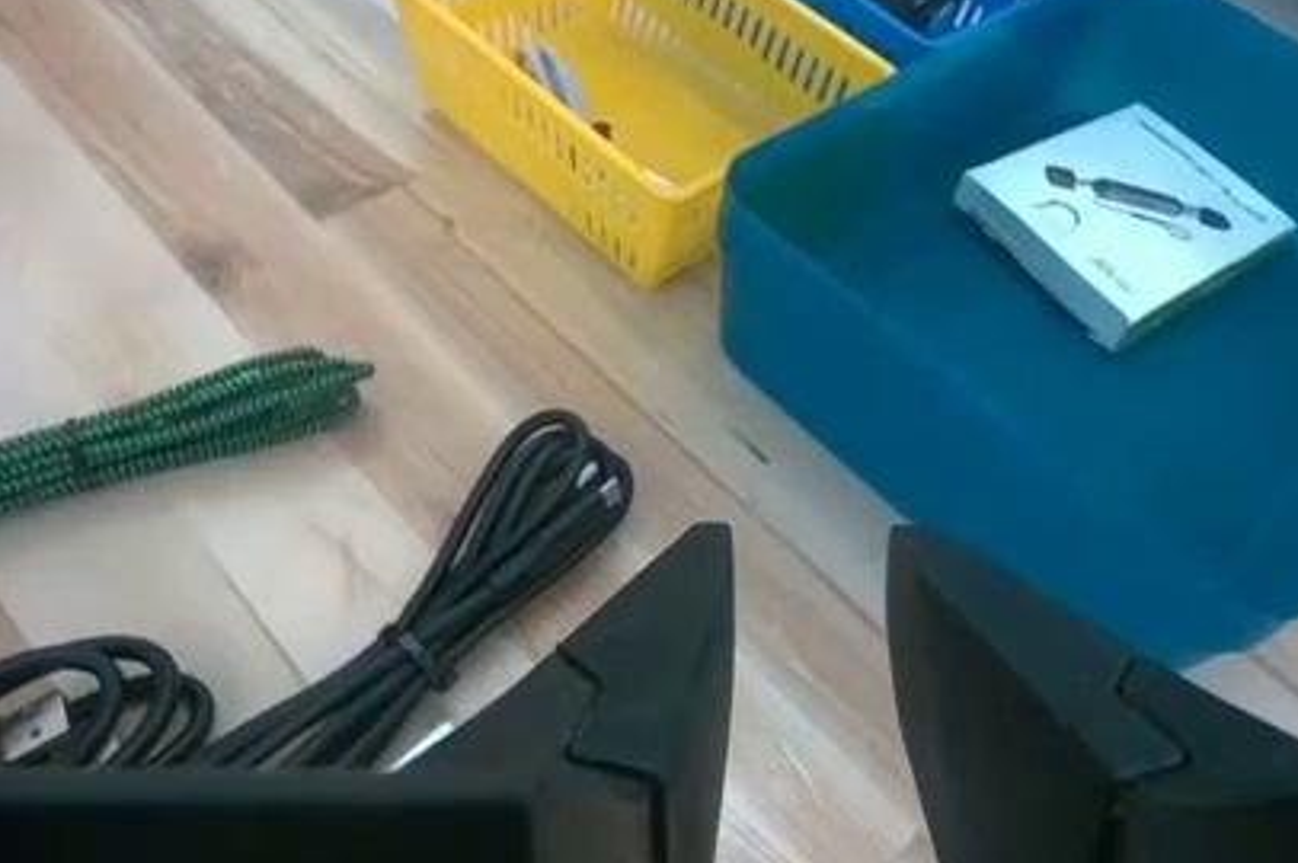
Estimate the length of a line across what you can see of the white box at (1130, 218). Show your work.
Real span ≈ 8.5 cm
Edges: (1047, 137), (1205, 291)
Span in the image = √((1205 − 1047)² + (291 − 137)²) = 221 px
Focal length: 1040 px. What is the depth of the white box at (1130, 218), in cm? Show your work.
Distance from the camera = focal length × real span ÷ span in the image = 1040 × 8.5 ÷ 221 = 40.0 cm
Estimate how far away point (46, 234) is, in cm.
32.4
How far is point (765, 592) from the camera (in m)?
0.290
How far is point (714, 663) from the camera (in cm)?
8.0
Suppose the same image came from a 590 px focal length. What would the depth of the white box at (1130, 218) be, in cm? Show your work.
Distance from the camera = focal length × real span ÷ span in the image = 590 × 8.5 ÷ 221 = 22.7 cm
